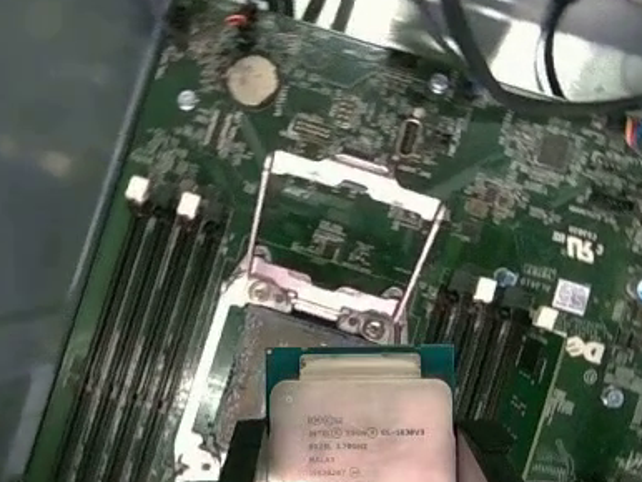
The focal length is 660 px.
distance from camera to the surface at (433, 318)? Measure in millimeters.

It's roughly 258 millimeters from the lens.

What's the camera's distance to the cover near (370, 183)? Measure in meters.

Roughly 0.261 meters.

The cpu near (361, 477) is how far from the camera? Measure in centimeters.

I'd say 15.7 centimeters.

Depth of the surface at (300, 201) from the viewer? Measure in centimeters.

Looks like 26.2 centimeters.

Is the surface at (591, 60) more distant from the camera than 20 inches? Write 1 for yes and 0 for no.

0

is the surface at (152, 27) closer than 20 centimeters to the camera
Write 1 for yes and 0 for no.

0

